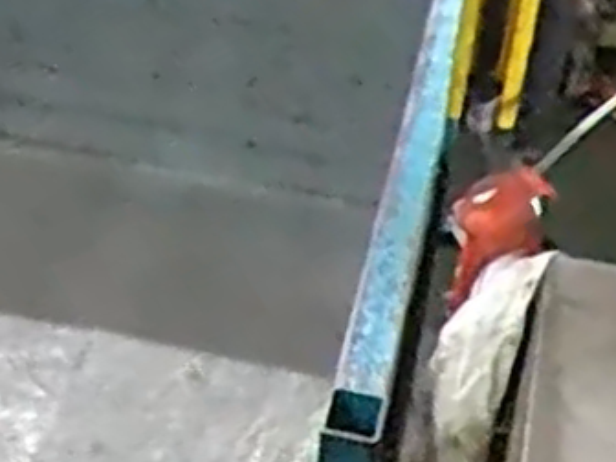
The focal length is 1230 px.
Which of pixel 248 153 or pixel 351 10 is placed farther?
pixel 248 153

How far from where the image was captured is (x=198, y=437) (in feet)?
4.057

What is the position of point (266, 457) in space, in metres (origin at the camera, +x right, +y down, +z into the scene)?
(-0.041, 0.226, 1.229)

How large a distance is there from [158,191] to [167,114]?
0.090 m

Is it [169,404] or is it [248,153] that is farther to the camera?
[248,153]

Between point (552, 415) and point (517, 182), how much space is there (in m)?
0.164

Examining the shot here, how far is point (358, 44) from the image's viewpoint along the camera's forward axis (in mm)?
1329

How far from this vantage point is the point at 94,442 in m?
1.251

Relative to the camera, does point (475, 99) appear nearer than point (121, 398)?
Yes

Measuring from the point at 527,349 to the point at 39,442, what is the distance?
0.610m

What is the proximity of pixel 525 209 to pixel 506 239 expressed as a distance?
27 mm

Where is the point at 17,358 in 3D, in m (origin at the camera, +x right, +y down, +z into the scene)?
(-0.302, 0.133, 1.286)

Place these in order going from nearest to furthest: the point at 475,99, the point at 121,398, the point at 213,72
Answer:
the point at 475,99 < the point at 121,398 < the point at 213,72

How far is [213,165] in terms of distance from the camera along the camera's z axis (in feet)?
4.816

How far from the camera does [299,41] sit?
135.6cm

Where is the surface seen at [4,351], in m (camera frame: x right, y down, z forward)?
(-0.317, 0.125, 1.290)

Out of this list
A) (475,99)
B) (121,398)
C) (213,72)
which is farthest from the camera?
(213,72)

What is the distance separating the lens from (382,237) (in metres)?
0.930

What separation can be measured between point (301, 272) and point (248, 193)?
0.143 meters

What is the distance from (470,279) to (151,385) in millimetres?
468

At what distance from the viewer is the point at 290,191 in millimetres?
1474

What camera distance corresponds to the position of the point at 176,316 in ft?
4.562

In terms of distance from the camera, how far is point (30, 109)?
4.743 feet
